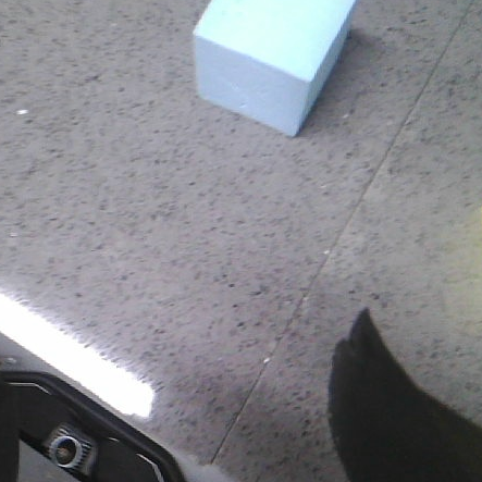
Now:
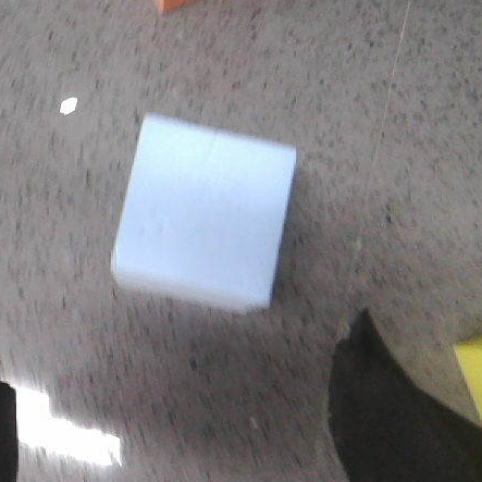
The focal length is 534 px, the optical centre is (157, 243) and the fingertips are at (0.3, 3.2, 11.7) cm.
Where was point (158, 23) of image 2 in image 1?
out of view
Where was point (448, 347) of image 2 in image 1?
[478, 209]
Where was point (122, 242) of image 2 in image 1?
[205, 19]
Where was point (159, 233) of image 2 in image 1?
[235, 17]
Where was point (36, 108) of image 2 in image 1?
out of view
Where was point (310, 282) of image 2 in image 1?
[363, 127]
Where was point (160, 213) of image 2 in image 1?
[240, 4]
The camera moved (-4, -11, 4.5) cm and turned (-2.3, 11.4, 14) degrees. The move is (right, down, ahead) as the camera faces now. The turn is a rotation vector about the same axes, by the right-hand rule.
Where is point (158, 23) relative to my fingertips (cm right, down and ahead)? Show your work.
In image 1: out of view, so can't triangulate
Estimated depth ~ 27.7 cm
Right of the camera = (x - centre x) * depth / focal length = (158 - 157) * 27.7 / 534 = 0.1 cm
Down from the camera = (y - centre y) * depth / focal length = (23 - 243) * 27.7 / 534 = -11.4 cm
Offset = (right, down, depth) - fingertips = (0.1, -11.4, 27.7) - (0.3, 3.2, 11.7) = (-0.2, -14.6, 16.0) cm
Between the fingers? no
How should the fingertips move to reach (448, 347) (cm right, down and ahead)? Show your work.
In image 1: (478, 209)
Lens distortion: small
Without the rotation = (478, 209) rotated by (2.3, -11.4, -14) degrees = (331, 133)
Disparity in y = 133 - 347 = -214 px
Pixels from centre = 133 - 243 = -110 px
Depth = (focal length * move down - pixels from centre * move ahead) / disparity = (534 * (-11) - (-110) * 4.5) / (-214) = (-5874 - (-495)) / (-214) = -5379 / (-214) = 25.1 cm
Right of the camera ~ 13.5 cm
Down from the camera ~ 4.9 cm
Offset = (right, down, depth) - fingertips = (13.5, 4.9, 25.1) - (0.3, 3.2, 11.7) = (13.2, 1.7, 13.4) cm
Between the fingers? no
